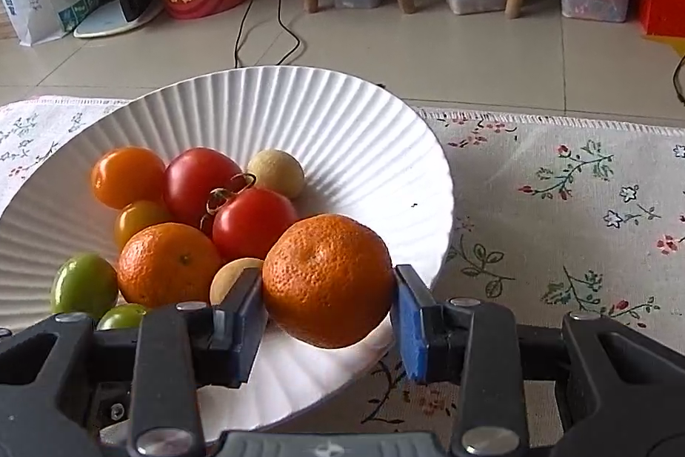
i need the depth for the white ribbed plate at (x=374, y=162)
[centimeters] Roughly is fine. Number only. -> 23
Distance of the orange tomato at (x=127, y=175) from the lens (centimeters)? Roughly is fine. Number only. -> 23
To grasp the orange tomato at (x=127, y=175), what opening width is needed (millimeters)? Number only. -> 25
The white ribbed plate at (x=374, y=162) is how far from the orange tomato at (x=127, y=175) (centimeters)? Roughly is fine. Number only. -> 11
